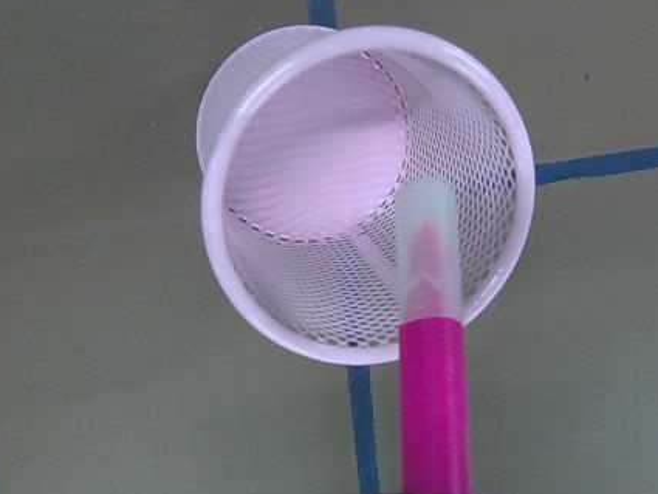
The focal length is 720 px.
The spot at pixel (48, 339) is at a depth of 28.2 centimetres.
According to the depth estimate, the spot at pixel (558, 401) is 35.1 centimetres from the camera.
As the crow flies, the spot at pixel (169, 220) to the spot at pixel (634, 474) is 28.4 centimetres.
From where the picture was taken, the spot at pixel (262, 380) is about 30.8 centimetres away.
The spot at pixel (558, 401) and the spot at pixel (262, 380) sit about 15.1 centimetres from each other.
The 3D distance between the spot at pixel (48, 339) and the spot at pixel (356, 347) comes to 13.8 centimetres.
